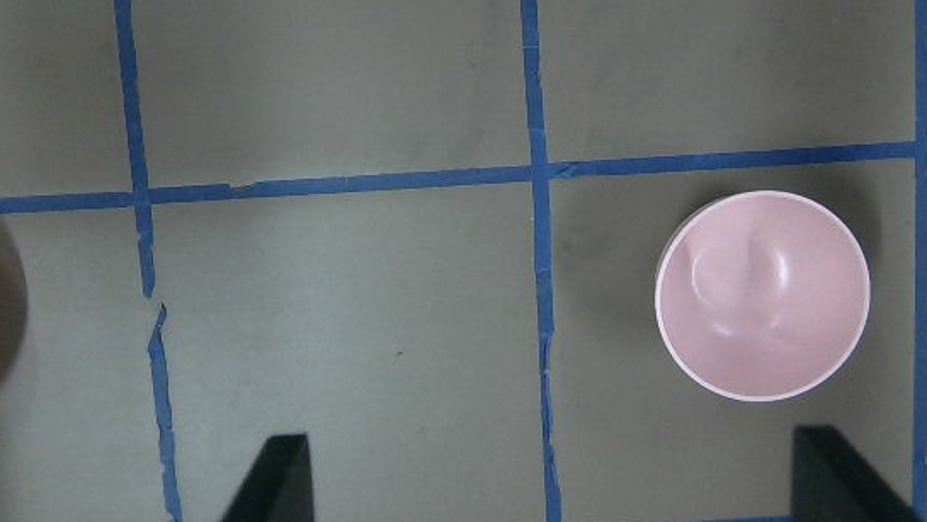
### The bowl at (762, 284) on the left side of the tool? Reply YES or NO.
NO

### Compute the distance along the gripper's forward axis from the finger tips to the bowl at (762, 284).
323 mm

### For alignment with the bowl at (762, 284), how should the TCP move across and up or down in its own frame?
right: 154 mm, down: 50 mm

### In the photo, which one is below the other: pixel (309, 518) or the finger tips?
pixel (309, 518)

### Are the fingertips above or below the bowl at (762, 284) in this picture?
below

